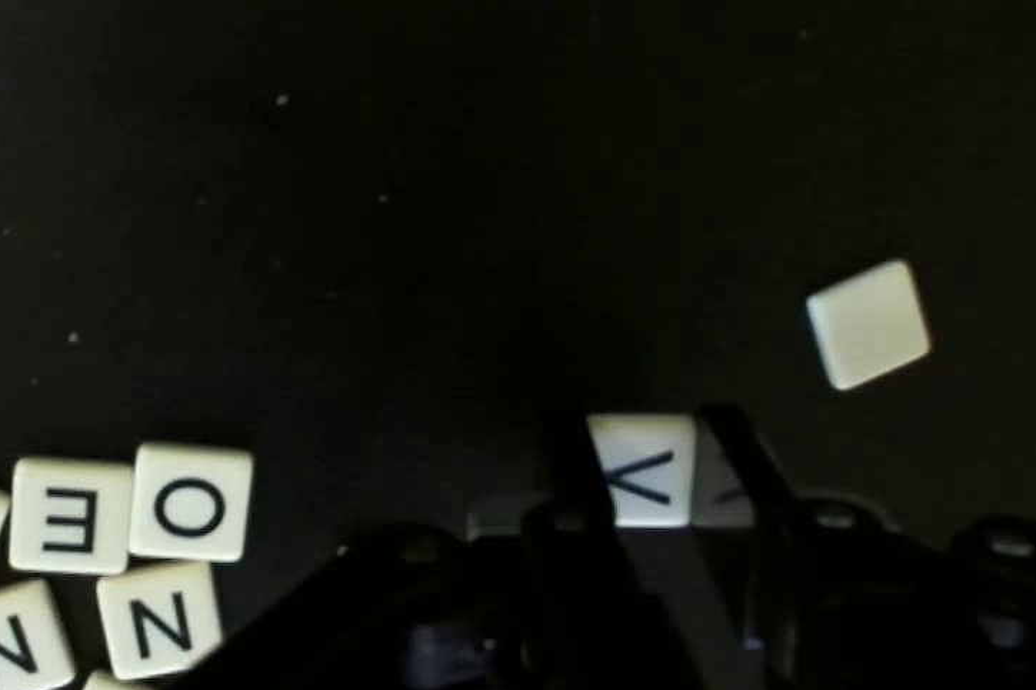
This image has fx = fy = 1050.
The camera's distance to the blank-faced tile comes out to 19 centimeters.
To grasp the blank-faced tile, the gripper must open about 2 centimeters.
